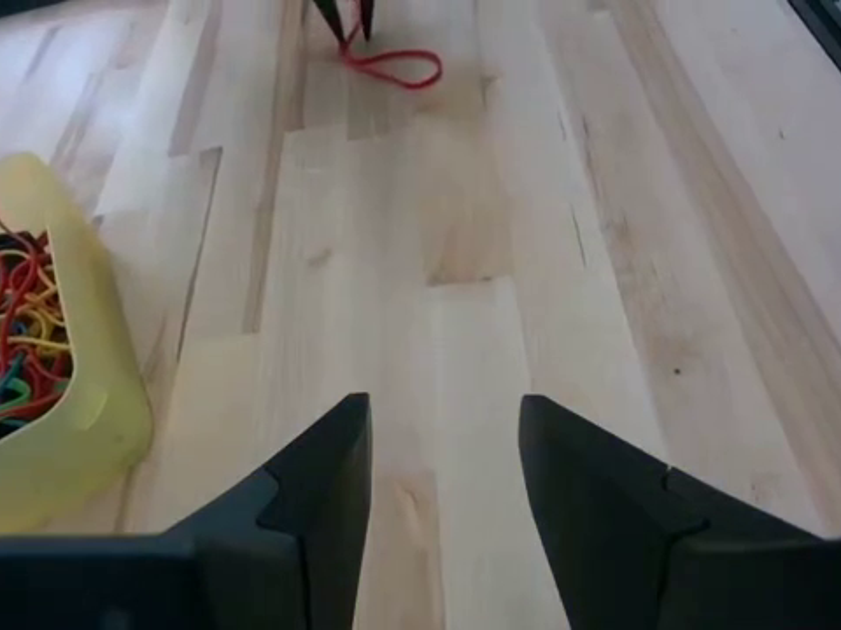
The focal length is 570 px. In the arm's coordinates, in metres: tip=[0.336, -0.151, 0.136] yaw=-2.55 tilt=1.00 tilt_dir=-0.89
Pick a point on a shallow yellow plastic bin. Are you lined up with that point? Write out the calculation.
Shallow yellow plastic bin: pixel (30, 478)
Spot straight below the gripper: (474, 573)
Error right in the picture ≈ -0.176 m
Error up in the picture ≈ 0.035 m
Picture right, in the arm's axes = (cos(yaw), sin(yaw)) = (cos(-2.55), sin(-2.55)) = (-0.830, -0.558)
Picture up, in the arm's axes = (-sin(yaw), cos(yaw)) = (0.558, -0.830)
Move = error right * picture right + error up * picture up = -0.176 * (-0.830, -0.558) + 0.035 * (0.558, -0.830) = (0.166, 0.069) m
Goal = tip + move = (0.336, -0.151) + (0.166, 0.069) = (0.502, -0.082) m
Length of the move = sqrt(0.166^2 + 0.069^2) = 0.180 m
Lined up (within 0.02 m)? 0.180 >= 0.02, so no
